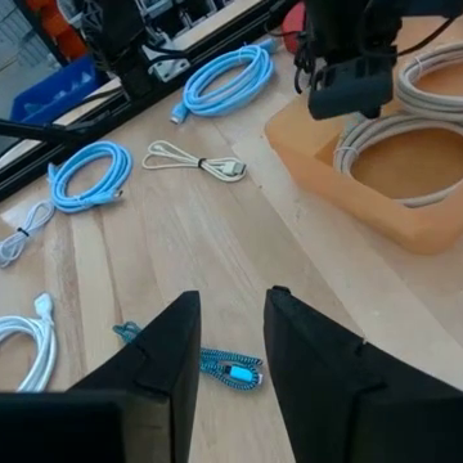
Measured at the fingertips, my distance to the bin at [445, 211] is 24.6 cm.
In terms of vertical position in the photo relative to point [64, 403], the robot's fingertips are further up.
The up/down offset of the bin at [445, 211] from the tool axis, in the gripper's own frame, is 3.1 cm down.
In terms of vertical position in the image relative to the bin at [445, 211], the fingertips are further down.
